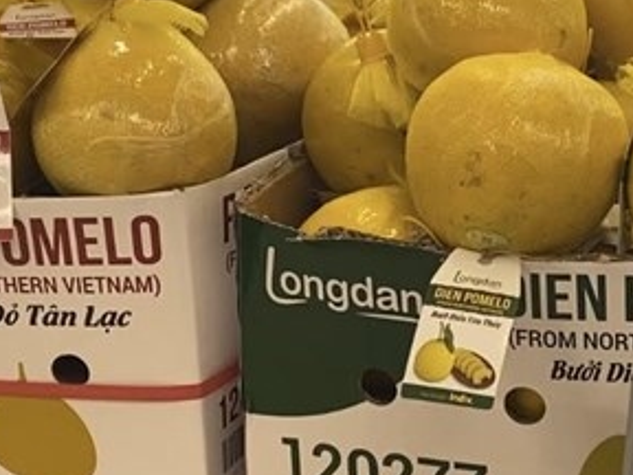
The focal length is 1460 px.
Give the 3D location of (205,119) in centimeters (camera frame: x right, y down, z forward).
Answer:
(-8, -8, 105)

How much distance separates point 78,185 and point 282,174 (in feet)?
0.52

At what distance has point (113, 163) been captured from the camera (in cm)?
103

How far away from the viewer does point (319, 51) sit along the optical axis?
122cm

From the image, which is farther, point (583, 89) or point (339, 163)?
point (339, 163)

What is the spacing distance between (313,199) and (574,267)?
1.04 feet

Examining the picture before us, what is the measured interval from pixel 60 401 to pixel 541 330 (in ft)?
1.19

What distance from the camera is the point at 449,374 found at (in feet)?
2.97

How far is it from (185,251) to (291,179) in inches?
5.9

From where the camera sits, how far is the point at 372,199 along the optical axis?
1.05 meters

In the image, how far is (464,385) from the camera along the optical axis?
897 millimetres

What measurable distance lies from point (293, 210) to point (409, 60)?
0.15 meters

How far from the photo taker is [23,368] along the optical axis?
3.50 feet

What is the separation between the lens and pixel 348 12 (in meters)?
1.36

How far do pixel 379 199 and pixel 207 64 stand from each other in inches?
6.5

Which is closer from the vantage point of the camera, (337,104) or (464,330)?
(464,330)

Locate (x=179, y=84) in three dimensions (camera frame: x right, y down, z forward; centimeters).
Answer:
(-10, -11, 104)

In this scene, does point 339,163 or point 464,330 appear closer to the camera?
point 464,330

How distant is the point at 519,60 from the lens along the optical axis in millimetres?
973

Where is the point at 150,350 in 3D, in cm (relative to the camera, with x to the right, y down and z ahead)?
(-12, 8, 103)

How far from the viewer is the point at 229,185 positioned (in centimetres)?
105
